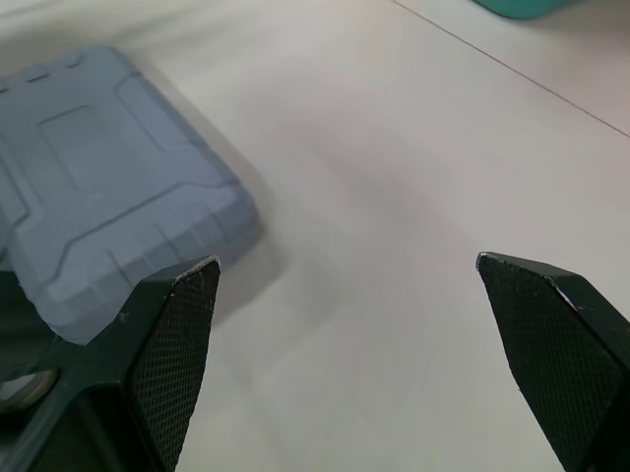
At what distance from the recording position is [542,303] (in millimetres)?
73

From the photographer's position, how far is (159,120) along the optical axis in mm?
248

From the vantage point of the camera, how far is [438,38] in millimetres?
360

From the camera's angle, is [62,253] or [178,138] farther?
[178,138]

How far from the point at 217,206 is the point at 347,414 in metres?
0.13

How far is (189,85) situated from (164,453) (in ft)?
0.99

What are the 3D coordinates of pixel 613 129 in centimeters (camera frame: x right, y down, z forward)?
(23.8, -8.7, 30.2)

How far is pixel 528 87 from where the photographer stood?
328 mm

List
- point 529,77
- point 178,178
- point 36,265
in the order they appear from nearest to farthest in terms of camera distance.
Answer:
1. point 36,265
2. point 178,178
3. point 529,77

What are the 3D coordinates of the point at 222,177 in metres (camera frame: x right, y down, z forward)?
(-0.054, -0.035, 0.223)

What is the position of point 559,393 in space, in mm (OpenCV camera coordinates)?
(44, 28, 69)

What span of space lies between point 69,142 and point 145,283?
0.21 meters

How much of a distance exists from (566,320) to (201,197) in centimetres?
18.6

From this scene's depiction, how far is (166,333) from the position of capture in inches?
2.63

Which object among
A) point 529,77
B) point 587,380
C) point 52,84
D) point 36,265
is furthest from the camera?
point 529,77

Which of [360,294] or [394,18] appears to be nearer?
[360,294]

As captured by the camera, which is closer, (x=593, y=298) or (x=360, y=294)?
(x=593, y=298)

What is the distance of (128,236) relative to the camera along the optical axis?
19.7 cm

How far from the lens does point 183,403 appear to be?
0.238 ft

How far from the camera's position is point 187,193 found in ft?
0.71

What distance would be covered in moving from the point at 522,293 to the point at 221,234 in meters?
0.17

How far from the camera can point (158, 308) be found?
0.215 ft

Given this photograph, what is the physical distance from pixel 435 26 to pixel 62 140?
34.2 centimetres
